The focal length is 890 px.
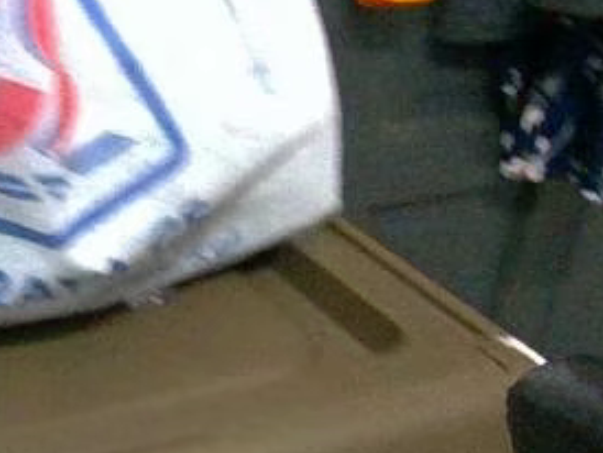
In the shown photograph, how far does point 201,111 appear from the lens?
31.9cm

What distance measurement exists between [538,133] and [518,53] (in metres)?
0.081

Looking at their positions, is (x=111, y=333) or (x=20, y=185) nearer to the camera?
(x=20, y=185)

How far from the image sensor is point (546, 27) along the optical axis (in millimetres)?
912

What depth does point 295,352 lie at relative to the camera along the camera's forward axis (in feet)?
1.068

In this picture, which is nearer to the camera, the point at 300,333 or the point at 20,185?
the point at 20,185

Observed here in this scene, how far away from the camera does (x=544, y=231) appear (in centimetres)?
109.5

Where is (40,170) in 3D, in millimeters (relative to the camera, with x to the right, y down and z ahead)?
(-79, -17, 266)

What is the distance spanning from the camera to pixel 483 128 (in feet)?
3.164

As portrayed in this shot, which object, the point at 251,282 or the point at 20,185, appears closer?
the point at 20,185

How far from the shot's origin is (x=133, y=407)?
27.9cm

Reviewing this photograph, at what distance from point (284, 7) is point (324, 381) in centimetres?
15.4

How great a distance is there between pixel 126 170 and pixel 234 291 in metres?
0.088

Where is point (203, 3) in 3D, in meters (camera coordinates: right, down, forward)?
(-0.036, -0.079, 0.329)

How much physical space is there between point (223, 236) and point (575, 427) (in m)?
0.258

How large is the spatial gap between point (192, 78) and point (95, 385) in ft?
0.370

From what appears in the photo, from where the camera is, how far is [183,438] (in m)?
0.251

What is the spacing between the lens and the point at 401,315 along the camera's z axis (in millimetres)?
338

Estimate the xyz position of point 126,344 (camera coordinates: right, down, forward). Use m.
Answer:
(-0.064, 0.043, 0.318)

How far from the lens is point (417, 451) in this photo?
28.3cm

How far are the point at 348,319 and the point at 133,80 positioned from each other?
0.399 feet
